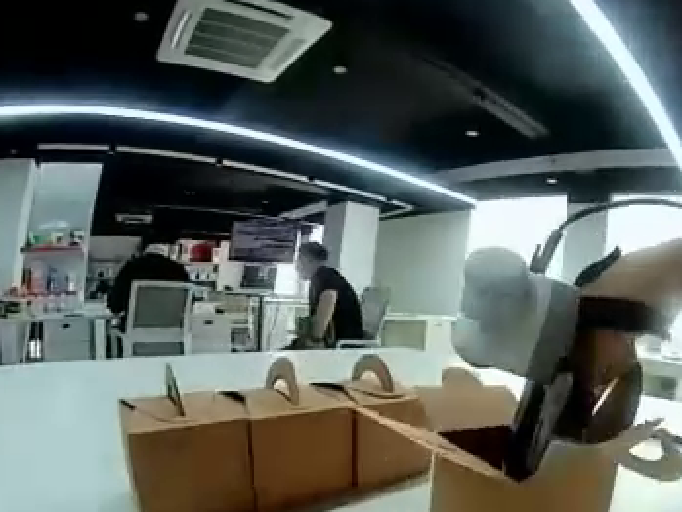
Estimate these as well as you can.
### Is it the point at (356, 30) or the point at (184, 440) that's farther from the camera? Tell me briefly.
The point at (356, 30), by depth.

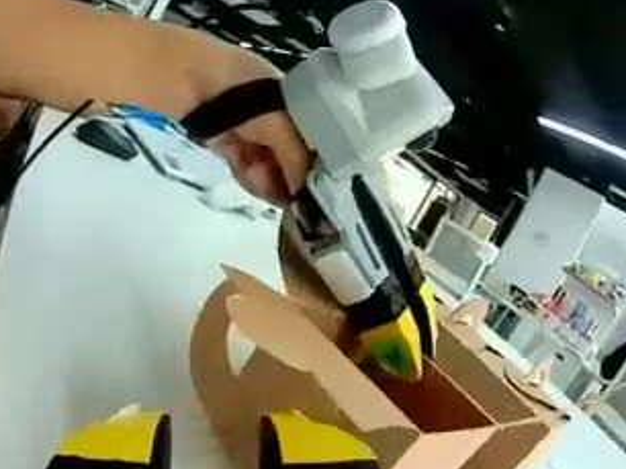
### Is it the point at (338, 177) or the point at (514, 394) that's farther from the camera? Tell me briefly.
The point at (514, 394), by depth.

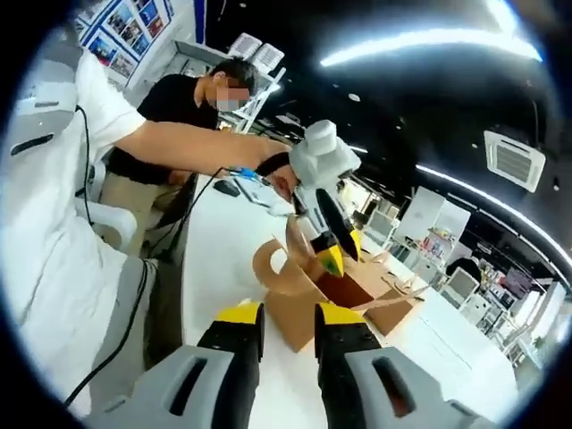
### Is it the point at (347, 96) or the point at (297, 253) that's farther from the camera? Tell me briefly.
The point at (347, 96), by depth.

